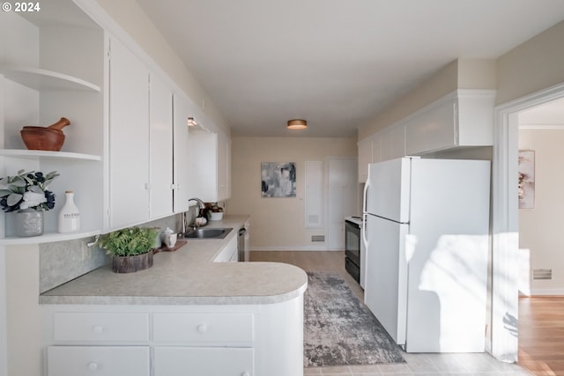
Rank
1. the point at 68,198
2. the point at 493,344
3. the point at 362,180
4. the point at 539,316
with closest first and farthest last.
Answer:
the point at 68,198 → the point at 493,344 → the point at 539,316 → the point at 362,180

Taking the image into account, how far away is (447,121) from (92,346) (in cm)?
295

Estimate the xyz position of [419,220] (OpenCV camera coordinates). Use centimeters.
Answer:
(114, 27, 222)

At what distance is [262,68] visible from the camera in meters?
2.40

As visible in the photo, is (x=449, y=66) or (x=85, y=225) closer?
(x=85, y=225)

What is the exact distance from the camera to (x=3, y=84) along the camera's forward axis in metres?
1.07

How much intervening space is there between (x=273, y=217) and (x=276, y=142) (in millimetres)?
1589

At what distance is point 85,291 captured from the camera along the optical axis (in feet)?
4.24

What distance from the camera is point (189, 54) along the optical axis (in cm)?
216

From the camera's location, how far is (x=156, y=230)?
1.69 meters

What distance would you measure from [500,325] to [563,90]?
1824 millimetres

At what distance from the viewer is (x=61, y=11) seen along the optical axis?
1.14m

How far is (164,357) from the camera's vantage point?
1.27 m

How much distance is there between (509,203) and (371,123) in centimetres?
240

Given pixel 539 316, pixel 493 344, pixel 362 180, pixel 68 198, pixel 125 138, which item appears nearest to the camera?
pixel 68 198

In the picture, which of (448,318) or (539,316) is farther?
(539,316)

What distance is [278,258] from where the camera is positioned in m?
5.12

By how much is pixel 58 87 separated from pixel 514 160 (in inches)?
118

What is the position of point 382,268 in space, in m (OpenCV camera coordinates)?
(0.96, 0.76, 2.54)

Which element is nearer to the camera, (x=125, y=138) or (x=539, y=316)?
(x=125, y=138)

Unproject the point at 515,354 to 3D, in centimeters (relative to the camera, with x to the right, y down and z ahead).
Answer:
(188, 134, 216)

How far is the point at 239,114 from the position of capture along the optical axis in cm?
395

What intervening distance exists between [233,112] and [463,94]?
9.05 feet
